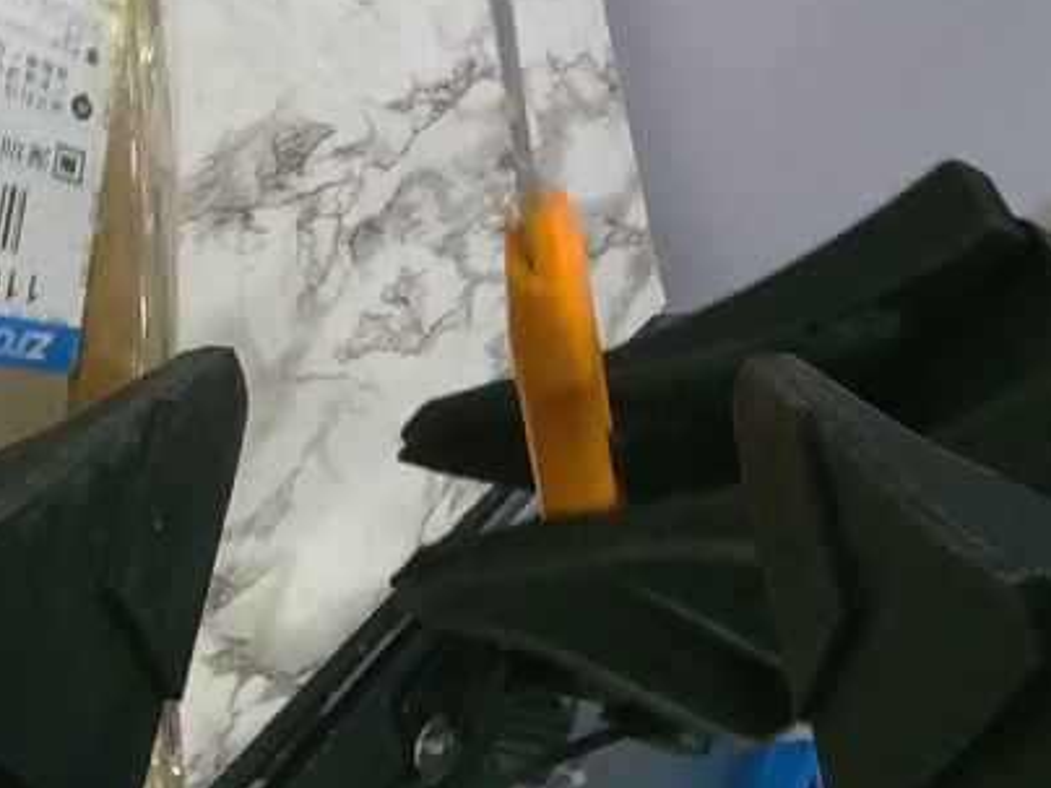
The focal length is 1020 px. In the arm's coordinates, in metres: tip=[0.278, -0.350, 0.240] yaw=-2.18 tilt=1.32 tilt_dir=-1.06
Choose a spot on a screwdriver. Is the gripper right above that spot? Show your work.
Screwdriver: pixel (558, 357)
Going straight down, the gripper lands at: (74, 390)
Offset right in the image ~ 0.012 m
Offset up in the image ~ 0.002 m
Image right, in the arm's axes = (cos(yaw), sin(yaw)) = (cos(-2.18), sin(-2.18)) = (-0.572, -0.820)
Image up, in the arm's axes = (-sin(yaw), cos(yaw)) = (0.820, -0.572)
Move = offset right * image right + offset up * image up = 0.012 * (-0.572, -0.820) + 0.002 * (0.820, -0.572) = (-0.005, -0.011) m
Goal = tip + move = (0.278, -0.350) + (-0.005, -0.011) = (0.273, -0.361) m
Length of the move = sqrt((-0.005)**2 + (-0.011)**2) = 0.012 m
Lined up (within 0.02 m)? 0.012 < 0.02, so yes
